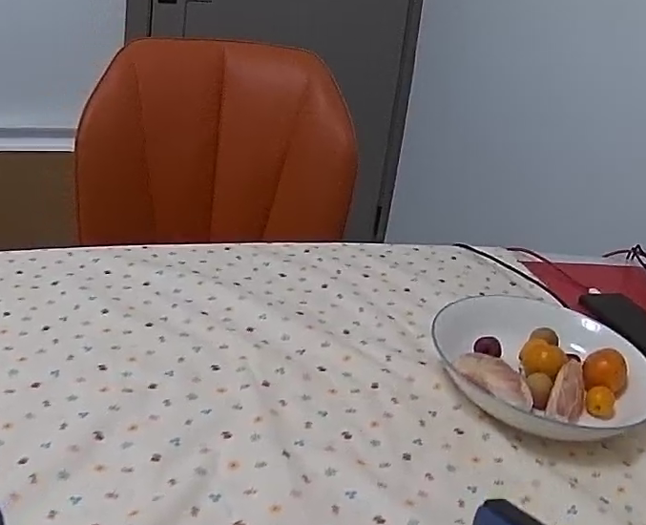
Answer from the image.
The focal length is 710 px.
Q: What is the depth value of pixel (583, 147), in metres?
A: 1.464 m
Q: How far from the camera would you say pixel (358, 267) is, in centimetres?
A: 78.3 cm
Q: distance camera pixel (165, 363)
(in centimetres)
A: 55.6 cm
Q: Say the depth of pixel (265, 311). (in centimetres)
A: 65.4 cm
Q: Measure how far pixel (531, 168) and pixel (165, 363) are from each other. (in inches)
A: 51.3 in
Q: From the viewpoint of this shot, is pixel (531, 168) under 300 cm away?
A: yes
